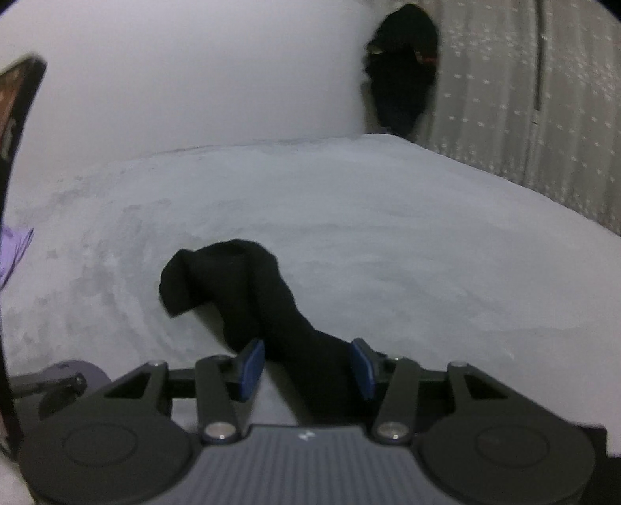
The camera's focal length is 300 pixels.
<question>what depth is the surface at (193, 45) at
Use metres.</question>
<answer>That's 1.112 metres.</answer>
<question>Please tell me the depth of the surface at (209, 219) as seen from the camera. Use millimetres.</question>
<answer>The surface at (209, 219) sits about 404 millimetres away.</answer>
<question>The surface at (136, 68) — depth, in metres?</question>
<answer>That's 0.984 metres.</answer>
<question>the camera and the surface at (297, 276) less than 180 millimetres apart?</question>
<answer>no</answer>
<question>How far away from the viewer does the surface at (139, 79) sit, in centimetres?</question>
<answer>Maybe 102.4 centimetres.</answer>
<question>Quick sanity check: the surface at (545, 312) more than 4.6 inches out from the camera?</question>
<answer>yes</answer>
